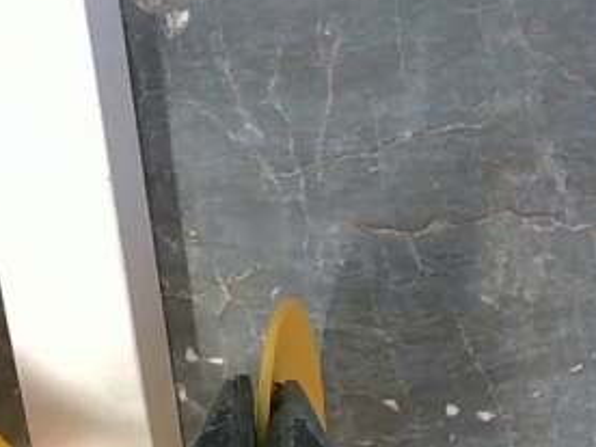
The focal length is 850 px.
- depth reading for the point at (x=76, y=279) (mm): 174
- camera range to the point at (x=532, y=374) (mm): 184
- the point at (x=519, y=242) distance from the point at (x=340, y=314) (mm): 41
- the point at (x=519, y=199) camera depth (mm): 179
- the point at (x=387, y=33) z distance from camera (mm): 178
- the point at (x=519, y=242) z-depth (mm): 180
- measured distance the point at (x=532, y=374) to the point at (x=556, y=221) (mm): 34
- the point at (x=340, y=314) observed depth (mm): 188
